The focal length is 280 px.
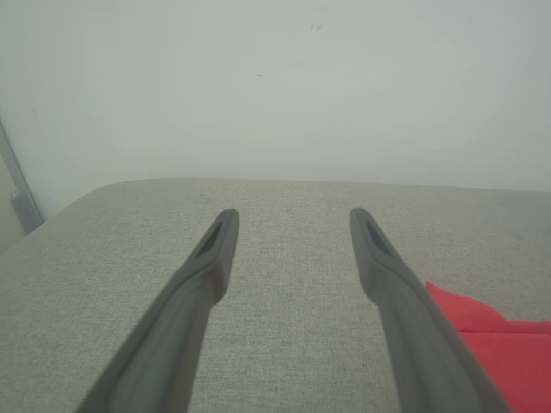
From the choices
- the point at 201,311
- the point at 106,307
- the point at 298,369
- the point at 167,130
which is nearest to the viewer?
the point at 201,311

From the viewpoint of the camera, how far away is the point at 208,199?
0.44m

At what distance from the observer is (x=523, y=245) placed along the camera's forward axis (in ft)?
1.03

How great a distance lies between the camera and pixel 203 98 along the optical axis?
0.61m

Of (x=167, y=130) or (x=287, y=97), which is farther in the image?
(x=167, y=130)

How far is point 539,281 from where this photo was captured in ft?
0.87

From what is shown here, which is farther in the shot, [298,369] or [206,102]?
[206,102]

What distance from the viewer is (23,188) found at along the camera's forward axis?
0.77 m

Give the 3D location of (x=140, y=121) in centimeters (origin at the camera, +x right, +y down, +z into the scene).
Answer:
(-29.9, -19.0, 65.0)

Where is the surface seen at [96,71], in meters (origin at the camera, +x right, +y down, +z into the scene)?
(-0.372, -0.282, 0.602)

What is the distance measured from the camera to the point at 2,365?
0.23 m

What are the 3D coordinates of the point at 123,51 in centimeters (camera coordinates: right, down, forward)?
(-30.5, -31.1, 57.5)

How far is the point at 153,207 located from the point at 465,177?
2.241 feet

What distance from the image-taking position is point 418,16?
48.6 centimetres

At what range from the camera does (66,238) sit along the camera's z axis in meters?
0.37

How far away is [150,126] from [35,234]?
0.34 meters

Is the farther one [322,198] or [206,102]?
[206,102]

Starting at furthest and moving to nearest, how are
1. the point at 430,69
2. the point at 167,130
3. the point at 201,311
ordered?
the point at 167,130, the point at 430,69, the point at 201,311

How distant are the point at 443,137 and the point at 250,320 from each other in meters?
0.59

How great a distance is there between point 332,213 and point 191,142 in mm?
416

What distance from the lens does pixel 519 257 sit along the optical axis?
0.30 metres

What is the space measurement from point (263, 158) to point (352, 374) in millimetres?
524

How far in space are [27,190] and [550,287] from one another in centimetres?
108.2
